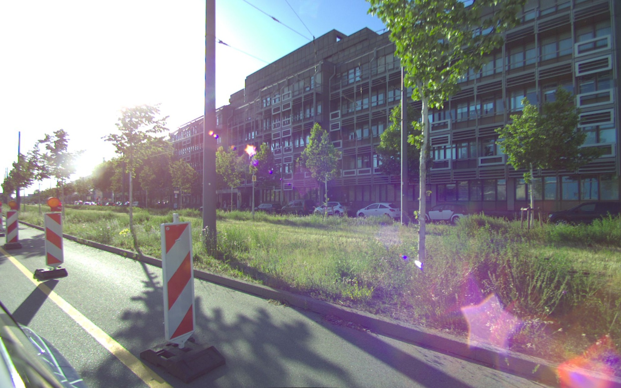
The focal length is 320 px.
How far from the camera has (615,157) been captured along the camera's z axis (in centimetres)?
2426

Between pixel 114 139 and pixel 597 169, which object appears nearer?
pixel 114 139

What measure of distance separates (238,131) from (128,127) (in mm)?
53853

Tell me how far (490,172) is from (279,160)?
3097cm

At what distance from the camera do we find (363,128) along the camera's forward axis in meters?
43.2

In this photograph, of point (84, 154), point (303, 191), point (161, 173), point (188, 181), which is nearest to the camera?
point (84, 154)

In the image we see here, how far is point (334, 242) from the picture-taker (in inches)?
388

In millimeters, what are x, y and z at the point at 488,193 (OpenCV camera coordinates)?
(18154, 66, 32021)

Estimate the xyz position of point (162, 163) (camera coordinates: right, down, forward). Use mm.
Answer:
(-33477, -6674, 75209)

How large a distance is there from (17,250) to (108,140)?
445 centimetres

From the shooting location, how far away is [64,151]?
2050 centimetres

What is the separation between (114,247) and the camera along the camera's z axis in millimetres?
9383

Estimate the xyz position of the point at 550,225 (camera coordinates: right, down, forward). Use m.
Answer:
(9.19, 1.20, 12.13)

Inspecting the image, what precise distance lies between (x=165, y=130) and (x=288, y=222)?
31.9 feet

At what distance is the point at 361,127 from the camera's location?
1710 inches

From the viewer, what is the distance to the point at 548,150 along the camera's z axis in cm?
1307

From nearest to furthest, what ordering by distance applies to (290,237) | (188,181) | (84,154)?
(290,237)
(84,154)
(188,181)

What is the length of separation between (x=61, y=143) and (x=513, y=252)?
24012mm

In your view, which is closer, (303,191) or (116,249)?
(116,249)

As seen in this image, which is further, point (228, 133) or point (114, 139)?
point (228, 133)

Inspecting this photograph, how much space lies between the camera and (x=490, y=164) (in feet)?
101

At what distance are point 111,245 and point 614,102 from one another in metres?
33.7

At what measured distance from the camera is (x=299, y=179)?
48632 millimetres
